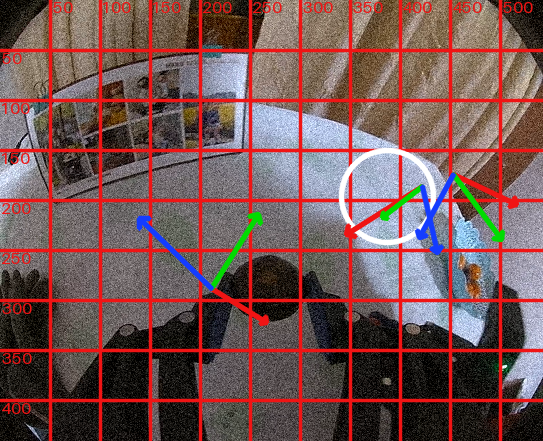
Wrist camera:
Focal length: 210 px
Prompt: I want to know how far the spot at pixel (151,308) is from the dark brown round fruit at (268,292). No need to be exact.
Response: 13 cm

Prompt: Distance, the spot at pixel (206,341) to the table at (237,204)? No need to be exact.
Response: 19 cm

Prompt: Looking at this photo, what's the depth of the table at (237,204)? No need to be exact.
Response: 24 cm

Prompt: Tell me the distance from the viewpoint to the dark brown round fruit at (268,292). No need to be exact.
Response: 10 cm

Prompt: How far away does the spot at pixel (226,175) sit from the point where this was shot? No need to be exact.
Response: 26 cm

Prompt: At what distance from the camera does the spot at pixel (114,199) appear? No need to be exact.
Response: 20 cm

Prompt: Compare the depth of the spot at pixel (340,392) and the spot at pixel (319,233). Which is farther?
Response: the spot at pixel (319,233)

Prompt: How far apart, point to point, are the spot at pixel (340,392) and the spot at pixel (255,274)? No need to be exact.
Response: 18 cm

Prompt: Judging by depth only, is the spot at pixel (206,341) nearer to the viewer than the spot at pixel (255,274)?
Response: yes

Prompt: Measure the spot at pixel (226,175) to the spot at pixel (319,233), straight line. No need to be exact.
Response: 14 cm

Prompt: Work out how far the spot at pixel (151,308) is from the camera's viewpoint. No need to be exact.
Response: 16 cm

